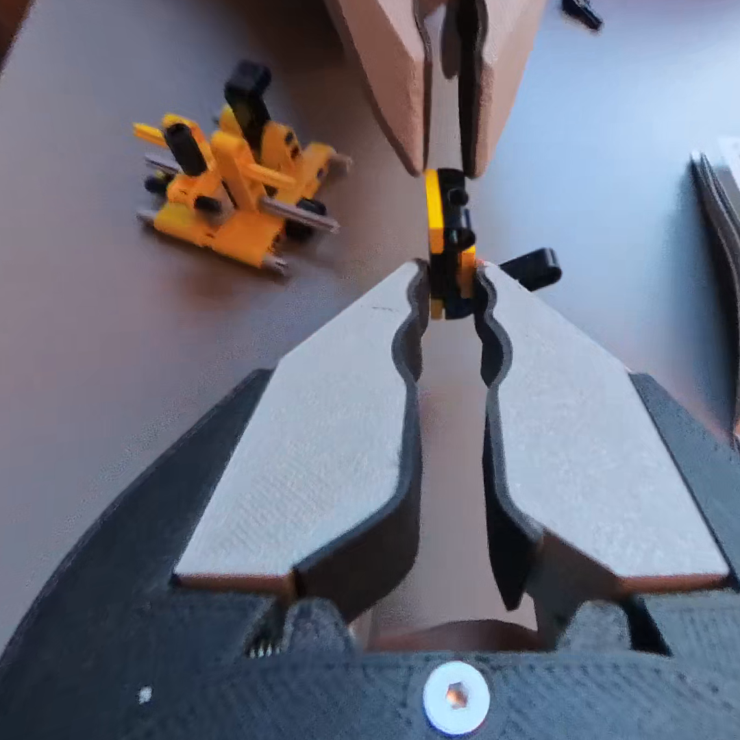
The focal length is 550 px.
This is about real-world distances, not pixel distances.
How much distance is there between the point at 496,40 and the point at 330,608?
0.412 feet

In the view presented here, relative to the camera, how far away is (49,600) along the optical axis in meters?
0.070

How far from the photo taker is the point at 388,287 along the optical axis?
120mm

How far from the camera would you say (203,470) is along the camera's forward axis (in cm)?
8.3

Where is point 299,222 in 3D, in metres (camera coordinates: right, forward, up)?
(-0.022, 0.191, 0.052)

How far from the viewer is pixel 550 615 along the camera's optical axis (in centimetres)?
7.6

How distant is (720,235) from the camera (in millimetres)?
173

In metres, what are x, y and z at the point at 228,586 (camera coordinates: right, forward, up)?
(-0.015, 0.069, -0.024)

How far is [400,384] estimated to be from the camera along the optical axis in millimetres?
94

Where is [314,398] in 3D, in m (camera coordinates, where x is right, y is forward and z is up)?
(-0.008, 0.093, -0.004)

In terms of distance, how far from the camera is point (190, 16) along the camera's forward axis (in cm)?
24.2

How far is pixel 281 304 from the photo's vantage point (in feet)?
0.618

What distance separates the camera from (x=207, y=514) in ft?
0.251
